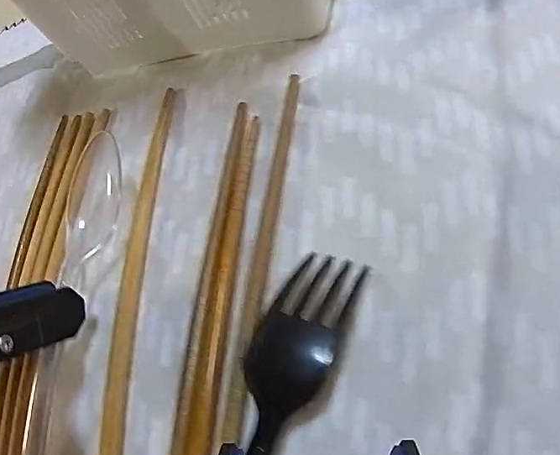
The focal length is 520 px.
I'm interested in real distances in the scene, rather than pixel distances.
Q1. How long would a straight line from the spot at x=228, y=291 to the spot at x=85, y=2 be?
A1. 14.6 cm

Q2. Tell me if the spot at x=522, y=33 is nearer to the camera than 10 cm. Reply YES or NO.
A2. NO

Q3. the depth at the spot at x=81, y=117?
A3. 24.9 cm

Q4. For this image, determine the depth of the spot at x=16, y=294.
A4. 16.5 cm

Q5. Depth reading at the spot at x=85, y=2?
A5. 20.5 cm

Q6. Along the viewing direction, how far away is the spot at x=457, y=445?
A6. 12.9 cm

